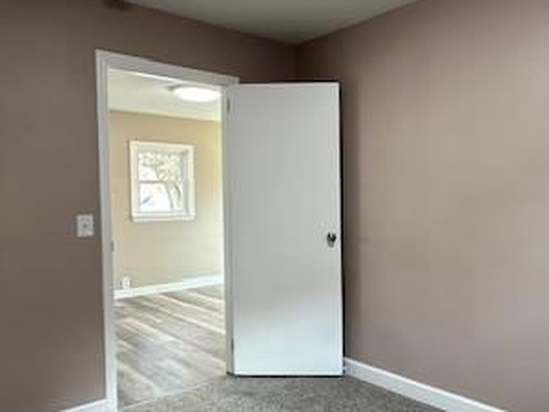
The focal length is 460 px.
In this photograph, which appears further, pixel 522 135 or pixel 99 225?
pixel 99 225

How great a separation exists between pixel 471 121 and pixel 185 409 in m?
2.44

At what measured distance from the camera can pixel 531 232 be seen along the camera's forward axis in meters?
2.10

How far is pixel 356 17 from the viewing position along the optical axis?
10.1ft

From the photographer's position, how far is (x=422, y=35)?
2.69 meters

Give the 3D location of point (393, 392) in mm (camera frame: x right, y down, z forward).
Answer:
(806, 1245, 2925)

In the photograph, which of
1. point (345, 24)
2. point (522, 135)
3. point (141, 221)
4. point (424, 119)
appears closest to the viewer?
point (522, 135)

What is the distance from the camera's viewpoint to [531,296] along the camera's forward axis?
6.94 feet

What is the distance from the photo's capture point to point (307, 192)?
3.33 meters

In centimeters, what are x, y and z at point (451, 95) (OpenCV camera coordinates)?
(104, -65, 250)

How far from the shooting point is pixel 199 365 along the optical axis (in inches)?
150

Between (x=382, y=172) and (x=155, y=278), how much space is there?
4594 millimetres

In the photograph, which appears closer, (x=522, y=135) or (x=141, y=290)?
(x=522, y=135)

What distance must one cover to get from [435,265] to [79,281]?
209 centimetres

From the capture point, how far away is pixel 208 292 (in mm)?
6761

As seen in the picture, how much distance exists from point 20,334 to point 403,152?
2371mm

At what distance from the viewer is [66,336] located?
9.74ft

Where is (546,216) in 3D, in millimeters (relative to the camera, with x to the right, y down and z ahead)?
(1363, 50, 2031)

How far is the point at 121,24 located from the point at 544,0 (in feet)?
8.07

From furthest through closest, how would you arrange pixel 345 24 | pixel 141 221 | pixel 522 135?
pixel 141 221
pixel 345 24
pixel 522 135

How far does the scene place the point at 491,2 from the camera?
2.26 meters

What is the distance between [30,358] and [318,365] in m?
1.69

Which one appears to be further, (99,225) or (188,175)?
(188,175)
